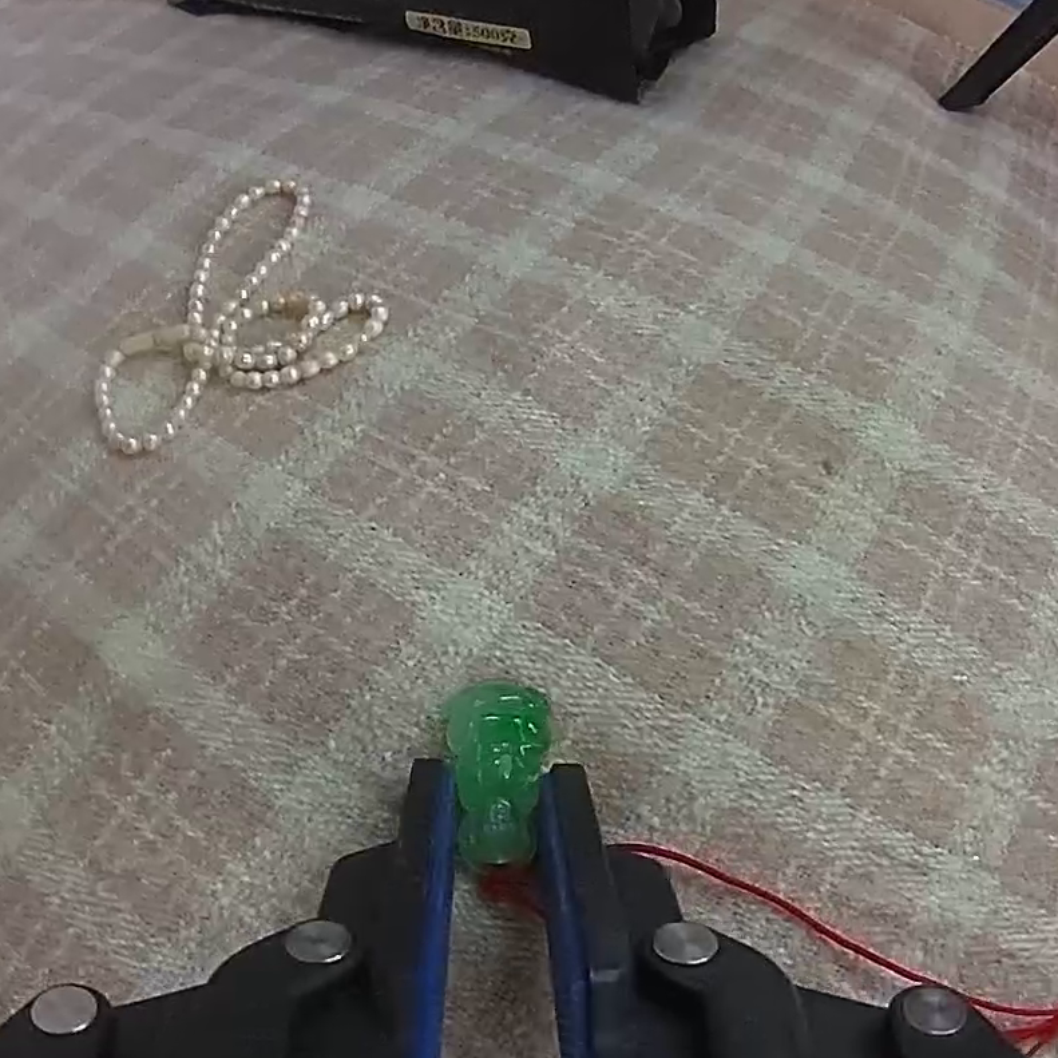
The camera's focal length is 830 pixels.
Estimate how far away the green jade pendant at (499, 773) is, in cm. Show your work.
Actual size ≈ 2.9 cm
Opposite edges: (496, 682), (504, 865)
Apparent size = sqrt((504 - 496)^2 + (865 - 682)^2) = 183 px
Depth = focal length * actual size / apparent size = 830 * 2.9 / 183 = 13.2 cm
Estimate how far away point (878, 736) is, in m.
0.125
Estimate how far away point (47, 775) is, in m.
0.130
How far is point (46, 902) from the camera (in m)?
0.119
